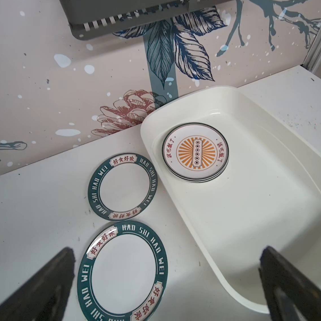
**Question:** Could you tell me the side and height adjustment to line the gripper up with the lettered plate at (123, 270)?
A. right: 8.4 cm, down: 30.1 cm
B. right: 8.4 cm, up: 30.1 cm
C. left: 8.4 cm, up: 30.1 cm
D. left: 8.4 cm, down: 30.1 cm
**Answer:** D.

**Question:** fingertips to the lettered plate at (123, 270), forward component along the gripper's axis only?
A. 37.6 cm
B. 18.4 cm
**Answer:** B.

